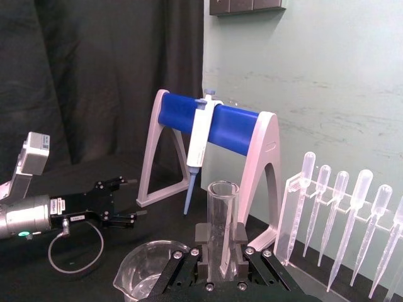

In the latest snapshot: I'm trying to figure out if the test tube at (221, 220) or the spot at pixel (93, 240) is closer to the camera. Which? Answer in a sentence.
The test tube at (221, 220) is nearer.
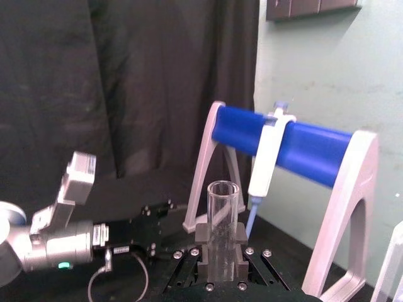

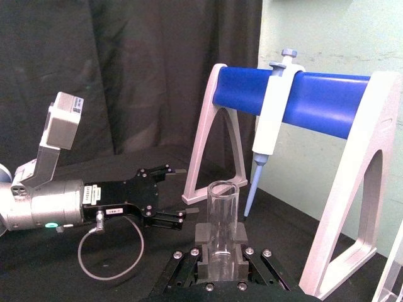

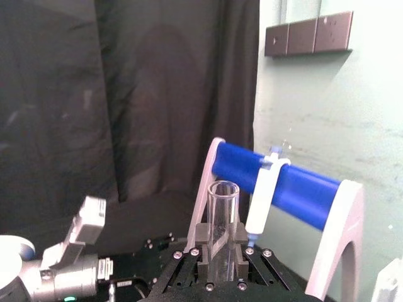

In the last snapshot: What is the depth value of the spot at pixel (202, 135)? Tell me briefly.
0.88 meters.
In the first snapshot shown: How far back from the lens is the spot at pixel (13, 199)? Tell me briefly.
Close to 0.34 meters.
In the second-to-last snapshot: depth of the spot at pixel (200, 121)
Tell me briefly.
Roughly 0.49 meters.
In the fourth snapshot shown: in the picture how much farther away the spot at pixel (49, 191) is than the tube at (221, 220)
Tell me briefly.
Approximately 0.55 meters.
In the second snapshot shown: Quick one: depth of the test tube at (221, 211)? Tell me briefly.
Somewhere near 0.14 meters.
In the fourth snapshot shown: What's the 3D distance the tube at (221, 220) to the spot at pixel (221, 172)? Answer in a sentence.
The distance is about 0.37 meters.
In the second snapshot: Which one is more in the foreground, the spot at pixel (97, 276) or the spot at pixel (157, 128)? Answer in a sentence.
The spot at pixel (97, 276) is nearer the lens.
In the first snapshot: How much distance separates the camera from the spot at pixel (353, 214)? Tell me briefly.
Roughly 0.31 meters.
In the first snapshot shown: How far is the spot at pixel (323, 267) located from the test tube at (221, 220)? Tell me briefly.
approx 0.41 meters
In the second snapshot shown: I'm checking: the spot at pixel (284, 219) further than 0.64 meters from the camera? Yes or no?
Yes.
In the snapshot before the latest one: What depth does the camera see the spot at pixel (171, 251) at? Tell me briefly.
Around 0.40 meters.
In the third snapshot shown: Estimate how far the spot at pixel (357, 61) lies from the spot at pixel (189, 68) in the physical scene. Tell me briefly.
~0.46 meters
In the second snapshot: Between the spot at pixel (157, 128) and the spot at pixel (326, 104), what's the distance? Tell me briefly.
Best guess: 0.52 meters.
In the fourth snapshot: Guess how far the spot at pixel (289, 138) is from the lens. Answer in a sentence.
I'd estimate 0.84 meters.
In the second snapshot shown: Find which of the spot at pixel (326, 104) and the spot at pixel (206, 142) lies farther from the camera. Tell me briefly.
Probably the spot at pixel (326, 104).
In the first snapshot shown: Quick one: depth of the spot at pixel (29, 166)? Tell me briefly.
Around 0.31 meters.
